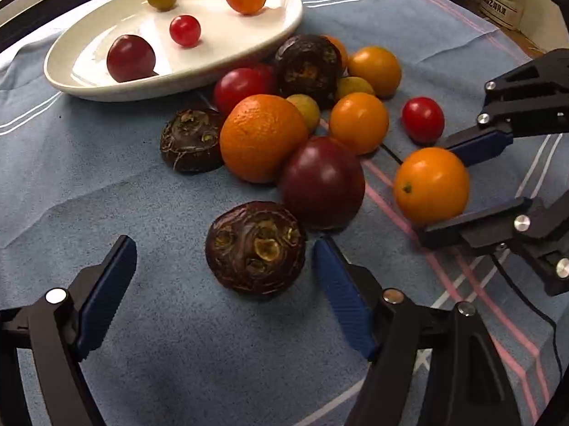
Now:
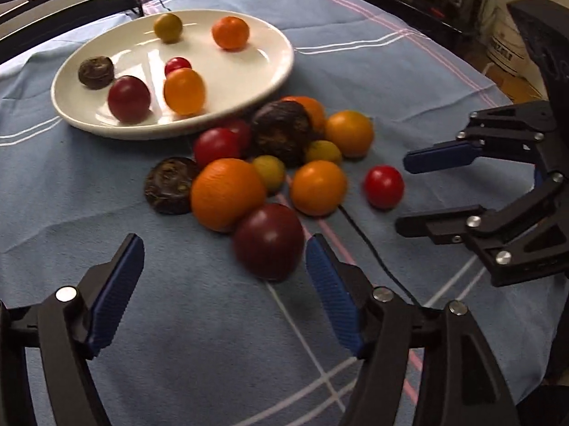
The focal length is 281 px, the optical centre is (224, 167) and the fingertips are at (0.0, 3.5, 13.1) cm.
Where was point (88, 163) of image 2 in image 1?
[92, 132]
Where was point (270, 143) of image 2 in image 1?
[299, 79]
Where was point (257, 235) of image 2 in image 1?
[310, 176]
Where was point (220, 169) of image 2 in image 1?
[253, 103]
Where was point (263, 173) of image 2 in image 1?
[300, 108]
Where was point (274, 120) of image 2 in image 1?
[301, 52]
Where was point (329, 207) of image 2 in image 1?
[373, 144]
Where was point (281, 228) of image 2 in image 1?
[338, 164]
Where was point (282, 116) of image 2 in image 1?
[310, 48]
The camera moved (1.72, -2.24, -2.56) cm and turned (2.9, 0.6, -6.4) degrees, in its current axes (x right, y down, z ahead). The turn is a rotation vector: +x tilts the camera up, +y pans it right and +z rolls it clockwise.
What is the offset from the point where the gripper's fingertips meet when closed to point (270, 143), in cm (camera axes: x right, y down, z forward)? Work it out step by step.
Match in image 1: (299, 79)
Lens distortion: too large to triangulate
Depth ≈ 18.6 cm
Right of the camera = (x − centre x) × depth / focal length = (270 − 224) × 18.6 / 281 = 3.0 cm
Down from the camera = (y − centre y) × depth / focal length = (143 − 167) × 18.6 / 281 = -1.6 cm
From the fingertips = (right, down, depth) − fingertips = (3.0, -1.6, 18.6) − (0.0, 3.5, 13.1) = (3.0, -5.1, 5.5) cm
Would closing now pinch that exact spot? no
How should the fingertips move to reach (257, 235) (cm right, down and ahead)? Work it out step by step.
Match in image 1: (310, 176)
Lens distortion: small
Without the rotation = (310, 176) rotated by (-2.9, -0.6, 6.4) degrees = (305, 200)
Disparity in x = 305 − 257 = 48 px
Pixels from centre = 305 − 224 = 81 px
Depth = (focal length × move right − pixels from centre × move ahead) / disparity = (281 × 1.72 − 81 × (-2.56)) / 48 = (483.32 − (-207.36)) / 48 = 690.68 / 48 = 14.4 cm
Right of the camera = (x − centre x) × depth / focal length = (257 − 224) × 14.4 / 281 = 1.7 cm
Down from the camera = (y − centre y) × depth / focal length = (235 − 167) × 14.4 / 281 = 3.5 cm
From the fingertips = (right, down, depth) − fingertips = (1.7, 3.5, 14.4) − (0.0, 3.5, 13.1) = (1.7, 0.0, 1.3) cm
Would closing now pinch that exact spot? maybe
